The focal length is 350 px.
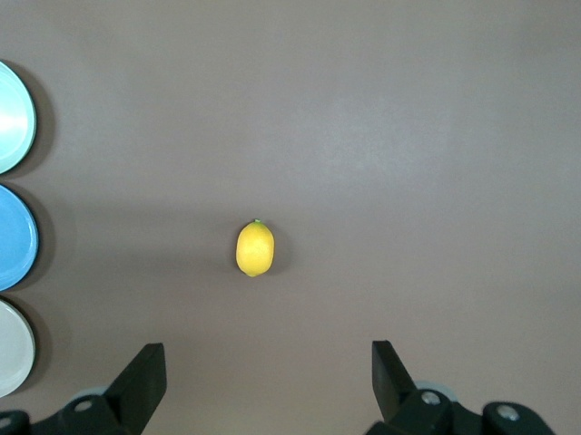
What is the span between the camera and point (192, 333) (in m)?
0.632

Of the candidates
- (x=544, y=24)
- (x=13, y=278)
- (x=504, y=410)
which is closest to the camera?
(x=504, y=410)

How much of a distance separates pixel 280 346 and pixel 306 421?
158 millimetres

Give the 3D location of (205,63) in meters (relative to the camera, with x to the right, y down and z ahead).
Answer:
(-0.143, -0.254, 0.572)

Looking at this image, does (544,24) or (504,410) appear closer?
(504,410)

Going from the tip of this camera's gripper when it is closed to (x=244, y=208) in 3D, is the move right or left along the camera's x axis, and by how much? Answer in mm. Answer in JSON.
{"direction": "left", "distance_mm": 72}

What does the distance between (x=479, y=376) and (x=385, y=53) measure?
1.948 feet

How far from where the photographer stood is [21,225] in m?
0.591

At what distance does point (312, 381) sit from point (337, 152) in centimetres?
41.6

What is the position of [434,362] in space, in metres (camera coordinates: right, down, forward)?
(0.257, 0.262, 0.633)

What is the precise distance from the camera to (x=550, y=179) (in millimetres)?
588

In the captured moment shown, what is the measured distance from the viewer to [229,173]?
59.5 cm

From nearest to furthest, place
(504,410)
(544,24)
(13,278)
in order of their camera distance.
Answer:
(504,410), (544,24), (13,278)

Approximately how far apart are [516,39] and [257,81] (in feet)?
1.385

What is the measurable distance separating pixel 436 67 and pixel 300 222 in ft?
1.108

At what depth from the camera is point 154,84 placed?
1.895 ft

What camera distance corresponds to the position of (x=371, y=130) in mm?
582

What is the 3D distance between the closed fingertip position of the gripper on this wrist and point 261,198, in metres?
0.448

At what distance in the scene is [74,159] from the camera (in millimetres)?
595

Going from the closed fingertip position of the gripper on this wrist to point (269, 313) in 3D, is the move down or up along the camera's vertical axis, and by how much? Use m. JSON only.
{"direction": "down", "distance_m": 0.108}

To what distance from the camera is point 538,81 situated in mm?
567

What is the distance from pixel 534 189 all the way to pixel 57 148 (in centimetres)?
81.3

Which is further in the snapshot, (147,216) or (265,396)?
(265,396)

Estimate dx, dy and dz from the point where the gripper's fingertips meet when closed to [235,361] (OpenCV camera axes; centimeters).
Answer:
(-9.4, 20.0, 47.5)

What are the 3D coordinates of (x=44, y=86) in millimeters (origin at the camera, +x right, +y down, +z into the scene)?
(-414, -221, 579)

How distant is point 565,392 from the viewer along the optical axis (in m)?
0.636

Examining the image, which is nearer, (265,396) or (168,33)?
(168,33)
